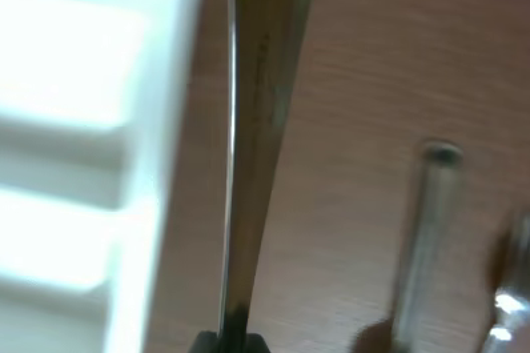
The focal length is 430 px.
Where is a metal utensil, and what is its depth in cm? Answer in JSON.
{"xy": [529, 284], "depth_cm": 25.4}
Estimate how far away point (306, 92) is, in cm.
25.1
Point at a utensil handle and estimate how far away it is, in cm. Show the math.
Position in the image: (440, 156)
Edges: (405, 347), (445, 143)
Apparent size = sqrt((445 - 405)^2 + (347 - 143)^2) = 208 px
Real size: about 12.7 cm
Depth = focal length * real size / apparent size = 430 * 12.7 / 208 = 26.3 cm
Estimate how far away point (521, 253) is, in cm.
25.2
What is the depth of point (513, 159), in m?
0.246
